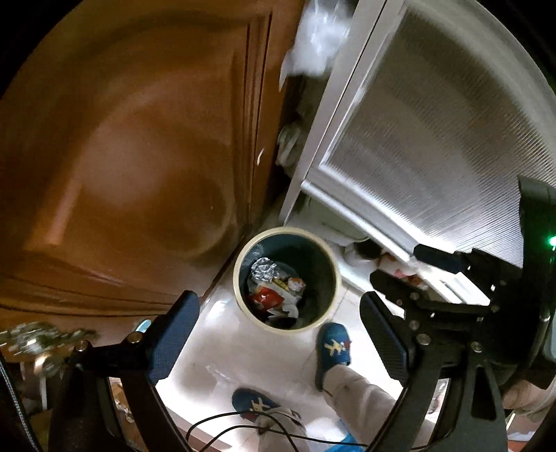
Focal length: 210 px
Of the brown wooden door near [138, 156] and the red wrapper near [265, 297], the one in front from the camera's view is the brown wooden door.
The scene depth at the crumpled foil ball near [262, 270] is 58.9 centimetres.
Seen from the camera, the spot at pixel [112, 241] lies at a depth of 12.1 centimetres.
Seen from the camera, the spot at pixel [294, 389] lies at a depth of 56.1 centimetres.
